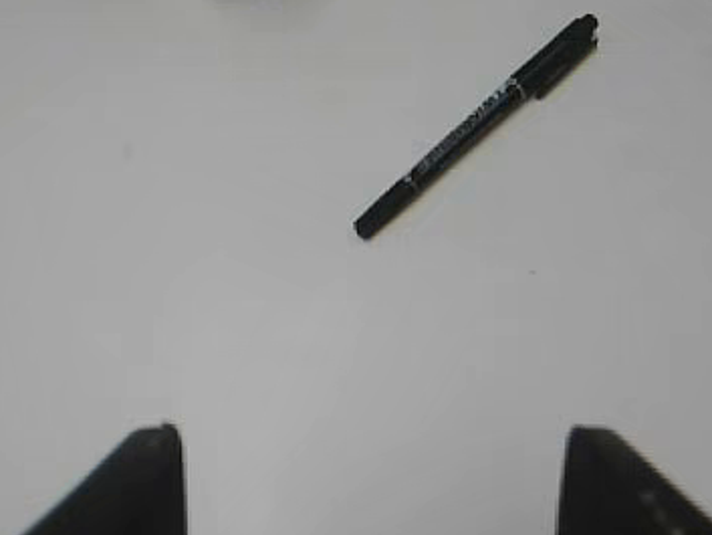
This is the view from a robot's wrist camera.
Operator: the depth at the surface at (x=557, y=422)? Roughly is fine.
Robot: 34 centimetres
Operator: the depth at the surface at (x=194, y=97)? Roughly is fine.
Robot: 41 centimetres
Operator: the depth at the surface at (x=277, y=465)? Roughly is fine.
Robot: 34 centimetres
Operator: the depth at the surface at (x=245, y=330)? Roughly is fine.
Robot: 36 centimetres
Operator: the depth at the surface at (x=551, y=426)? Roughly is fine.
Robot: 34 centimetres
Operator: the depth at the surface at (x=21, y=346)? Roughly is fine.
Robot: 36 centimetres
